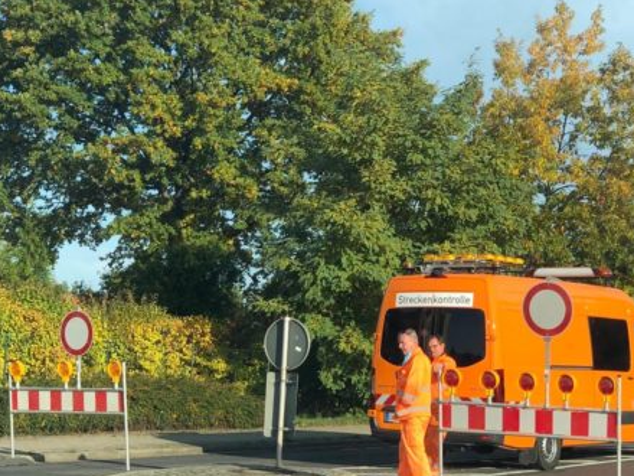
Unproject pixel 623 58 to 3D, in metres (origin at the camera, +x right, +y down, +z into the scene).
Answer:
(8.39, -4.92, 35.46)

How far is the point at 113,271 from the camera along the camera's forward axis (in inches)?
1491

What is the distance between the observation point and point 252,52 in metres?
36.7

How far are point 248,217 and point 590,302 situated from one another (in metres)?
17.1

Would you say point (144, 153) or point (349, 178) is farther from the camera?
point (144, 153)

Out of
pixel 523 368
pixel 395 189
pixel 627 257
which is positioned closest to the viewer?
pixel 523 368

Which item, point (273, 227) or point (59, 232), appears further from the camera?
point (59, 232)

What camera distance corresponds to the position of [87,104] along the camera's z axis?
119 feet

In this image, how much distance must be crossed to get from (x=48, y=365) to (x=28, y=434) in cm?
221

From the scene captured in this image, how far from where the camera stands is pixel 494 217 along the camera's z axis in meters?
28.1

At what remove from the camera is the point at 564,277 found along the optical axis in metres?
19.8

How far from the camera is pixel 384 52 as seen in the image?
1522 inches

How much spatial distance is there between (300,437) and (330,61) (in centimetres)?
1493

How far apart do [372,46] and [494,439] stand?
23.4 meters

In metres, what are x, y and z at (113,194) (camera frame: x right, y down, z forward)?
(-5.94, -1.28, 37.84)

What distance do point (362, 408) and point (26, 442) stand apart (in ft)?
33.3

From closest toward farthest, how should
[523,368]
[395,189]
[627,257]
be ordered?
[523,368], [395,189], [627,257]

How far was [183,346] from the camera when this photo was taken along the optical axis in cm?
2831

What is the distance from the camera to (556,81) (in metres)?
35.7

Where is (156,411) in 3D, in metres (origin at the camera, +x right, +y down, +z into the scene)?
(-3.15, 3.40, 25.57)

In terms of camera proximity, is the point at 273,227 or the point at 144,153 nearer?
the point at 273,227

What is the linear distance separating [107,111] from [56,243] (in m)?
4.48

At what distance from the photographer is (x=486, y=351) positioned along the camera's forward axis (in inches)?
695
